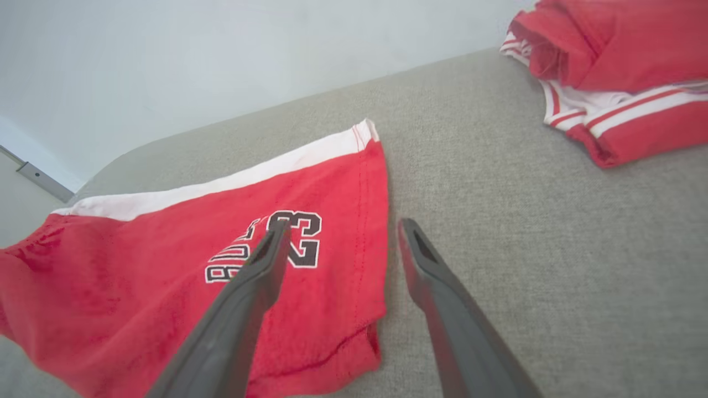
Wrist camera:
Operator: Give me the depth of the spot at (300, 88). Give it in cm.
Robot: 49.9 cm
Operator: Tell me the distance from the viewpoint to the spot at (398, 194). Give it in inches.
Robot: 6.8 in
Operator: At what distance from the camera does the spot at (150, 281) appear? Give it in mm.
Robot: 169 mm
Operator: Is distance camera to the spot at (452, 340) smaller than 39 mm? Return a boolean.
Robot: False
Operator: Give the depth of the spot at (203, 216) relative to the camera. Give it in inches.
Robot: 7.8 in
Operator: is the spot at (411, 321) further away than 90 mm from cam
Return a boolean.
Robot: True
